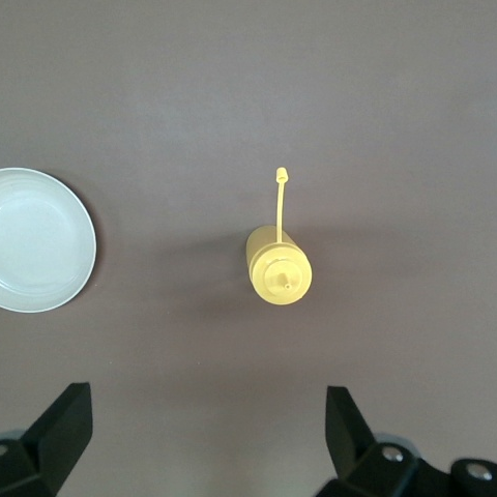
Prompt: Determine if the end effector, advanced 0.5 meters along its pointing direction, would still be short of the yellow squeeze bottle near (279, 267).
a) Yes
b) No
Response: b

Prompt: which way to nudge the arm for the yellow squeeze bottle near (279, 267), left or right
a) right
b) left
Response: a

